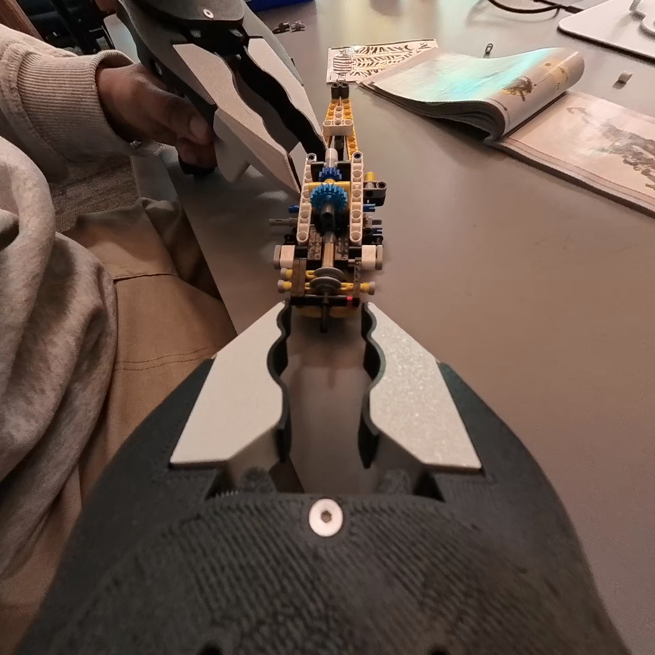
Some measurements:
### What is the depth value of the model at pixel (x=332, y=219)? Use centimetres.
16.1

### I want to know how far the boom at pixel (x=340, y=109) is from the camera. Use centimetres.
21.7

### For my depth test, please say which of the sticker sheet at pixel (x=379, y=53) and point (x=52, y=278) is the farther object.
sticker sheet at pixel (x=379, y=53)

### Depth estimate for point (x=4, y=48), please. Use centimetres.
21.8

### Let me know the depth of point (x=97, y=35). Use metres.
1.303

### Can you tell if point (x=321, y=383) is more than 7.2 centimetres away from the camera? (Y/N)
Y

